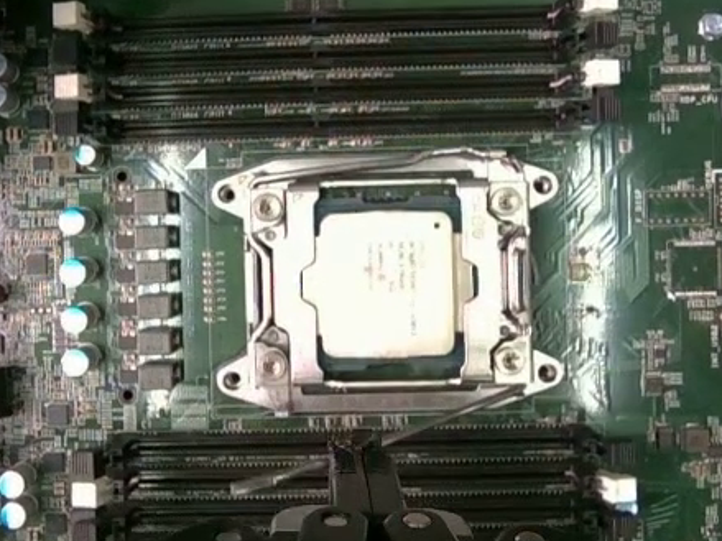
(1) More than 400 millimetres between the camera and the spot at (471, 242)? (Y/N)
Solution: N
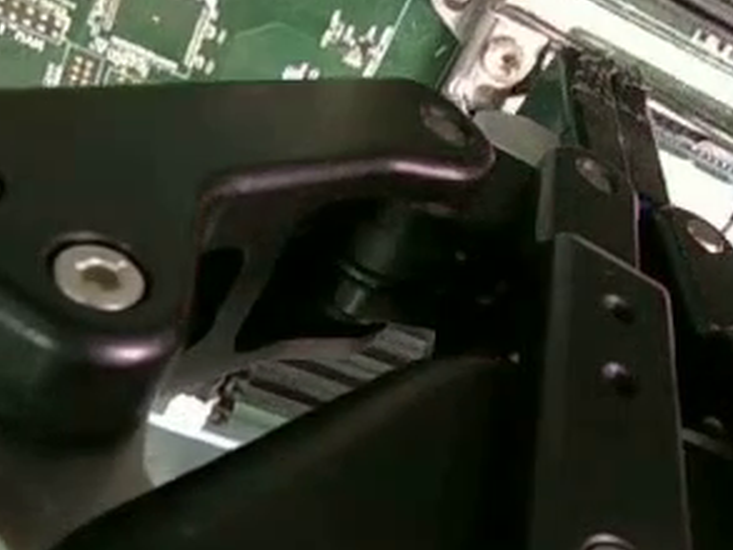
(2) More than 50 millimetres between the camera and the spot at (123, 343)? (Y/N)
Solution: Y
